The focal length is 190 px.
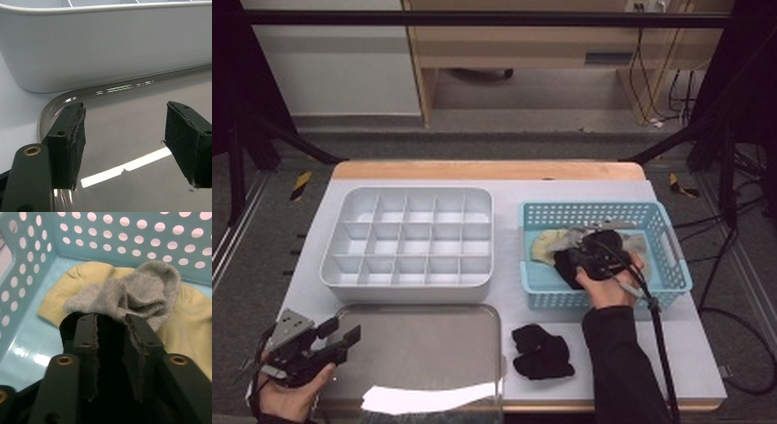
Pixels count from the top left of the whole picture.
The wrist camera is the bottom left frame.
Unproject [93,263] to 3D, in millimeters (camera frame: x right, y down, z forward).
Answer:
(-13, -53, 186)

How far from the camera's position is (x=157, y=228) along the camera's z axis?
16.3 centimetres

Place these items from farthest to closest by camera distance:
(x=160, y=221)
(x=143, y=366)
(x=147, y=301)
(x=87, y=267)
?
1. (x=87, y=267)
2. (x=160, y=221)
3. (x=147, y=301)
4. (x=143, y=366)

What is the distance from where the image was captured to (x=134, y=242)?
18.1 centimetres

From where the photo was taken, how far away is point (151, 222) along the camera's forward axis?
16.1 cm

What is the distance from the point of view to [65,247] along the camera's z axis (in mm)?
208

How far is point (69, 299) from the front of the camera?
0.167 m

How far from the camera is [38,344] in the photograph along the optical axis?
16.9cm

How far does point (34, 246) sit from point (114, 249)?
7.7 centimetres

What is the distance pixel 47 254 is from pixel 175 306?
0.135 m

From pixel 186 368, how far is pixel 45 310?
0.138 m

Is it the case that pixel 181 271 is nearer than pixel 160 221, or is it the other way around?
pixel 160 221

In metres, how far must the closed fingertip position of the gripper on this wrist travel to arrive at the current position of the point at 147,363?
0.041

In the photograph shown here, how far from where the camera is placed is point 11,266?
0.499 feet

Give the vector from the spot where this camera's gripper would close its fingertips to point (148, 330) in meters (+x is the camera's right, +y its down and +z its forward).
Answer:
(0.018, -0.001, -0.023)

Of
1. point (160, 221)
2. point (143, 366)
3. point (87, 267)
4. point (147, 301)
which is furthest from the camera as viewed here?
point (87, 267)

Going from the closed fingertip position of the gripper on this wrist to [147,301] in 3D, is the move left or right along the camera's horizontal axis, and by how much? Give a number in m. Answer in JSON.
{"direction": "right", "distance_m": 0.026}

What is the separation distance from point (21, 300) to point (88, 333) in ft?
0.370

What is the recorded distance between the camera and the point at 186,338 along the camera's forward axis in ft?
0.485

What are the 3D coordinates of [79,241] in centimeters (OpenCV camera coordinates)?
(-2.8, -7.9, 19.6)

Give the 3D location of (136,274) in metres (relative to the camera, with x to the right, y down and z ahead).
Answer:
(0.023, -0.033, 0.149)

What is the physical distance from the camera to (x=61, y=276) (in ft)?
0.615

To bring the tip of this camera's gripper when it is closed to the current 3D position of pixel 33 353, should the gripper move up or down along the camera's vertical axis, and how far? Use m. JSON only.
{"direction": "down", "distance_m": 0.024}

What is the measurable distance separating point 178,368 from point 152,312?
70 mm

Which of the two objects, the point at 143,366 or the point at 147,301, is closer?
the point at 143,366

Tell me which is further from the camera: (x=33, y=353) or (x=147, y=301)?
(x=33, y=353)

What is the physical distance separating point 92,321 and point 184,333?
8.5 cm
